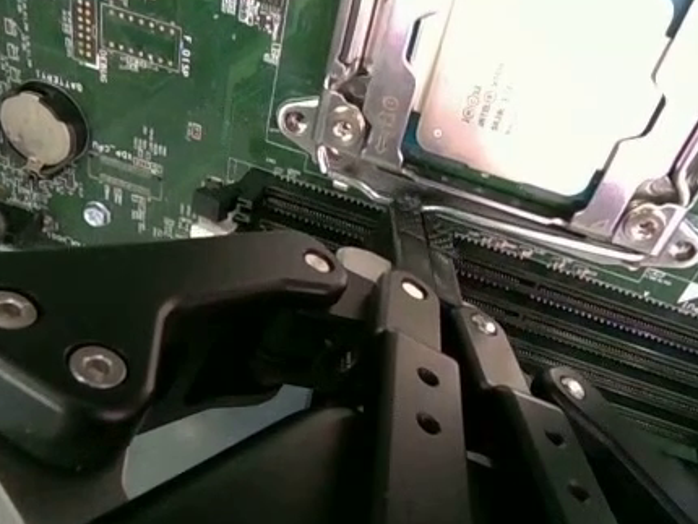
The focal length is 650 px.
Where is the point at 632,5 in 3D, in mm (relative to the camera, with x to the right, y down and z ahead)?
(51, -46, 116)

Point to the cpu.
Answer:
(551,64)

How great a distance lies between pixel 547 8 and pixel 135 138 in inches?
4.13

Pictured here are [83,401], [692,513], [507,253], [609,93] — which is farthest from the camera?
[507,253]

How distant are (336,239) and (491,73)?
0.187 feet

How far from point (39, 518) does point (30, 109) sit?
0.425 ft

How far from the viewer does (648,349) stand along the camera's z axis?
0.161 m

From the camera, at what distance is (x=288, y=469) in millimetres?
75

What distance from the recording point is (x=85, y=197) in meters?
0.183

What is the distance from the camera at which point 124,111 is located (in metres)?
0.165

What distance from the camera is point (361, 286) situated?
0.116m

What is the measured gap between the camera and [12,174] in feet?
0.610

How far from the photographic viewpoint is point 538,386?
11.5cm

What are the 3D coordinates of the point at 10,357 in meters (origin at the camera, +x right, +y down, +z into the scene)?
(-0.035, 0.010, 0.066)

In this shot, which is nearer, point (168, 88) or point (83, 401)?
point (83, 401)

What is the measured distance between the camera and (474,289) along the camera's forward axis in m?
0.164

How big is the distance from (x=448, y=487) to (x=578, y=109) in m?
0.087
